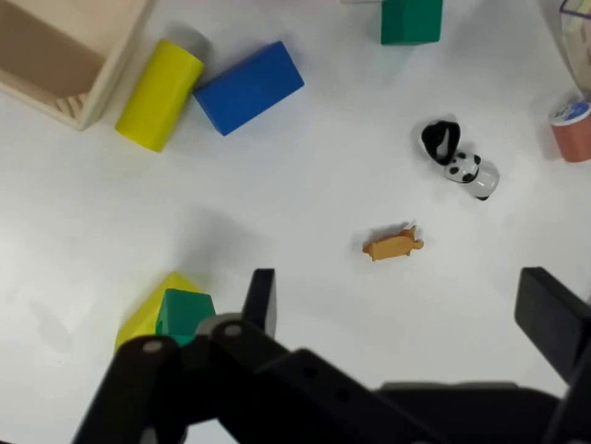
Prompt: Does point (491, 248) appear deeper in the image than the green block @ (184, 312)?
[a] No
[b] Yes
Response: b

Prompt: Does point (460, 370) appear deeper in the image than the yellow block @ (148, 314)?
[a] Yes
[b] No
Response: a

Prompt: Does point (433, 288) appear deeper in the image than the blue block @ (249, 88)?
[a] No
[b] Yes
Response: b

Prompt: Does point (538, 79) appear deeper in the image than the green cube @ (410, 21)?
[a] No
[b] Yes
Response: b

Prompt: i need the depth for the yellow cylinder @ (160, 95)
[a] 6.7 inches
[b] 15.7 inches
[c] 10.2 inches
Response: c

